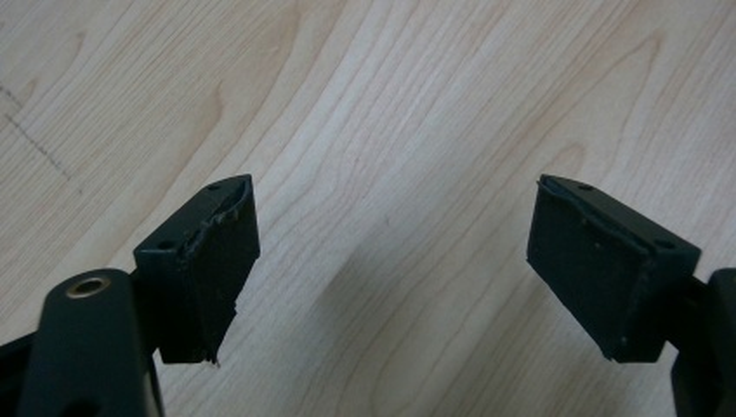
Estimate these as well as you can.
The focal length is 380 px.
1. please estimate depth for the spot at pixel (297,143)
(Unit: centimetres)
14.4 cm
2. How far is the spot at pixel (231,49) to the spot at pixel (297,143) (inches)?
2.4 in
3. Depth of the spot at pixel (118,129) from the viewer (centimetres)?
16.5 cm
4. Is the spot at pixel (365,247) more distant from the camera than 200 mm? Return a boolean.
False
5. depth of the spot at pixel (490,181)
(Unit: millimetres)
124 mm
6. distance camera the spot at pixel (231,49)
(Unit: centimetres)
16.7 cm
